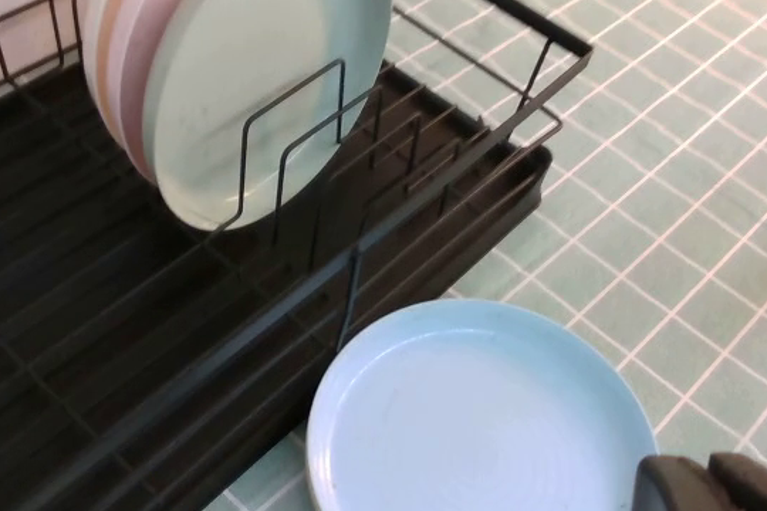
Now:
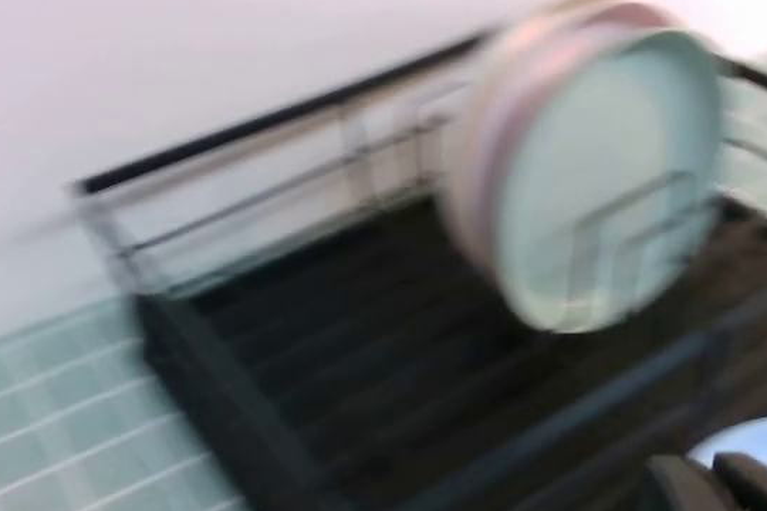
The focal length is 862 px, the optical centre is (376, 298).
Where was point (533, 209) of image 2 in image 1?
[188, 112]
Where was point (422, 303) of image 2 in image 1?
[83, 197]
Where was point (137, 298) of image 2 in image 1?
out of view
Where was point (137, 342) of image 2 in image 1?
out of view
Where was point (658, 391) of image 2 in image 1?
[324, 288]
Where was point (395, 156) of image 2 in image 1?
[40, 15]
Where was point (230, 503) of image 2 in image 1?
out of view
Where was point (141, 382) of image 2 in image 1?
out of view
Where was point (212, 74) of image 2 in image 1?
out of view
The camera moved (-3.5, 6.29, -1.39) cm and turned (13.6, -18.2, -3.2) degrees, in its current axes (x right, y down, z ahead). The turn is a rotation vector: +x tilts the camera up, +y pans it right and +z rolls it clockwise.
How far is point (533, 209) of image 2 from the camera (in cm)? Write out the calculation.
Match in image 1: (188, 112)
Lens distortion: small
With the camera's turn undone = (188, 112) rotated by (-13.6, 18.2, 3.2) degrees = (472, 320)
Parallax in y = 320 - 209 = 111 px
Pixels from centre = 320 - 298 = 22 px
Depth = (focal length × move down - pixels from centre × move ahead) / parallax = (862 × 6.29 - 22 × (-1.39)) / 111 = (5421.98 - (-30.58)) / 111 = 5452.56 / 111 = 49.1 cm
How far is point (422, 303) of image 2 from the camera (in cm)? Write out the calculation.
Match in image 1: (83, 197)
Lens distortion: small
With the camera's turn undone = (83, 197) rotated by (-13.6, 18.2, 3.2) degrees = (369, 396)
Parallax in y = 396 - 303 = 93 px
Pixels from centre = 396 - 298 = 98 px
Depth = (focal length × move down - pixels from centre × move ahead) / parallax = (862 × 6.29 - 98 × (-1.39)) / 93 = (5421.98 - (-136.22)) / 93 = 5558.2 / 93 = 59.8 cm
